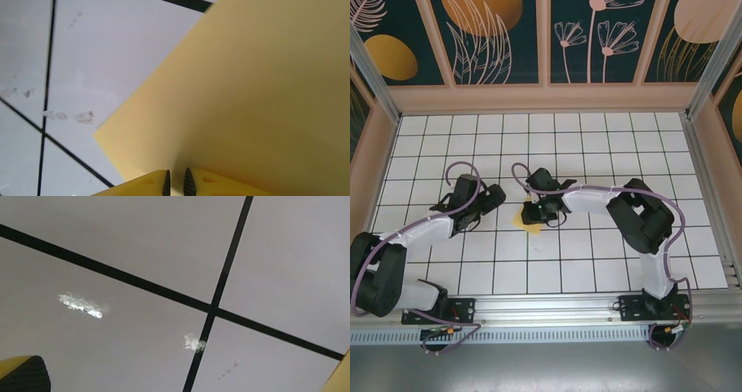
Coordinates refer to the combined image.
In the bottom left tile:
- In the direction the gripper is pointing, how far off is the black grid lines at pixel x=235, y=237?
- 7.5 centimeters
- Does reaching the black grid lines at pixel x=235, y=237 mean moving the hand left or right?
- Right
